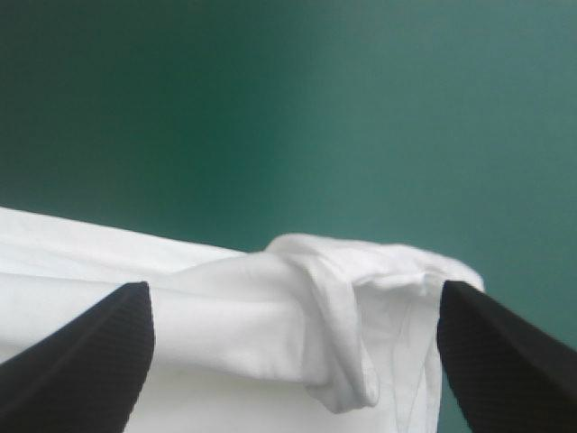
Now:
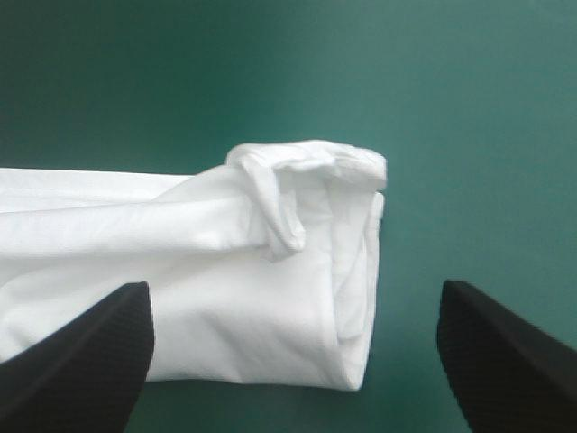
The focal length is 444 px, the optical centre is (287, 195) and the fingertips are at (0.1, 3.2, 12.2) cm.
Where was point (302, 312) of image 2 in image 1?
out of view
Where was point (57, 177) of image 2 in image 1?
[43, 224]
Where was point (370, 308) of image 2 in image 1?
out of view
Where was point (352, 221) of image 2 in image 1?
[413, 342]
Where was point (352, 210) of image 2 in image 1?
[412, 327]
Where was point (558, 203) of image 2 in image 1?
out of view
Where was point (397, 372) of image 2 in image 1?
out of view
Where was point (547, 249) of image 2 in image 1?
out of view
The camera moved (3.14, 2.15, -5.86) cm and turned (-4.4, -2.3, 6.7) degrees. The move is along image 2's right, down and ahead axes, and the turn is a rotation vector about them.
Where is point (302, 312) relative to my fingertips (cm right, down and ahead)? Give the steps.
Match in image 1: out of view, so can't triangulate
Estimated depth ≈ 22.7 cm
Right of the camera = (x - centre x) · depth / focal length = (302 - 287) · 22.7 / 444 = 0.8 cm
Down from the camera = (y - centre y) · depth / focal length = (312 - 195) · 22.7 / 444 = 6.0 cm
Offset = (right, down, depth) - fingertips = (0.8, 6.0, 22.7) - (0.1, 3.2, 12.2) = (0.7, 2.8, 10.5) cm
Between the fingers? no
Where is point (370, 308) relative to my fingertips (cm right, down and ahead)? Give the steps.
Match in image 1: out of view, so can't triangulate
Estimated depth ≈ 25.2 cm
Right of the camera = (x - centre x) · depth / focal length = (370 - 287) · 25.2 / 444 = 4.7 cm
Down from the camera = (y - centre y) · depth / focal length = (308 - 195) · 25.2 / 444 = 6.4 cm
Offset = (right, down, depth) - fingertips = (4.7, 6.4, 25.2) - (0.1, 3.2, 12.2) = (4.6, 3.2, 13.0) cm
Between the fingers? no
